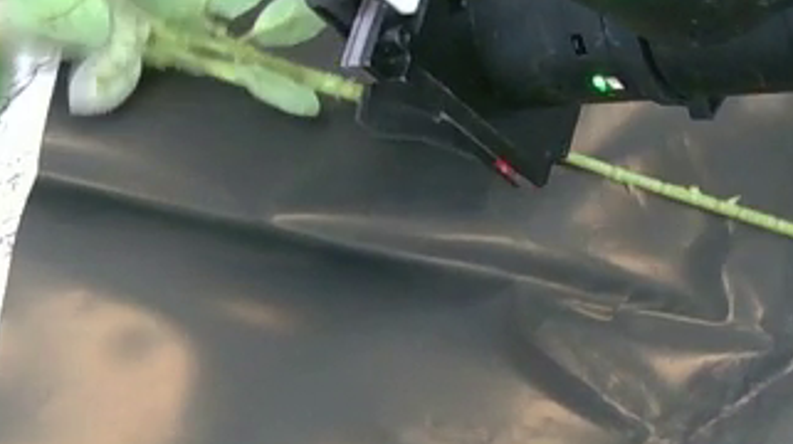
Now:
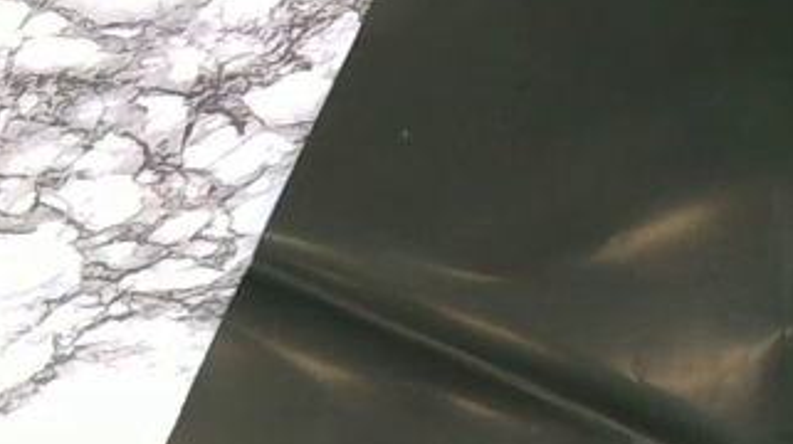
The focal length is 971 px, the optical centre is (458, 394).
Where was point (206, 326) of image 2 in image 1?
[4, 254]
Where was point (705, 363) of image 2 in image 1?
[585, 186]
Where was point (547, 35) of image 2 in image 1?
out of view
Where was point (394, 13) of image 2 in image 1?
out of view
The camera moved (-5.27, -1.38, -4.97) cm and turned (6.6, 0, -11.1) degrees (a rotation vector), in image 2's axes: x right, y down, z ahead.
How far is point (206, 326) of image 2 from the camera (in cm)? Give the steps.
In image 1: (4, 254)
Lens distortion: small
Corrected for the turn = (4, 254) rotated by (-6.6, 0, 11.1) degrees = (35, 283)
Parallax in x = 35 − 206 = -171 px
Pixels from centre = 35 − 458 = -423 px
Depth = (focal length × move right − pixels from centre × move ahead) ÷ parallax = (971 × (-5.27) − (-423) × (-4.97)) ÷ (-171) = (-5117.17 − 2102.31) ÷ (-171) = -7219.48 ÷ (-171) = 42.2 cm
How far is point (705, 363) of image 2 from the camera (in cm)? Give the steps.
In image 1: (585, 186)
Lens distortion: small
Corrected for the turn = (585, 186) rotated by (-6.6, 0, 11.1) degrees = (609, 328)
Parallax in x = 609 − 705 = -96 px
Pixels from centre = 609 − 458 = 151 px
Depth = (focal length × move right − pixels from centre × move ahead) ÷ parallax = (971 × (-5.27) − 151 × (-4.97)) ÷ (-96) = (-5117.17 − (-750.47)) ÷ (-96) = -4366.7 ÷ (-96) = 45.5 cm
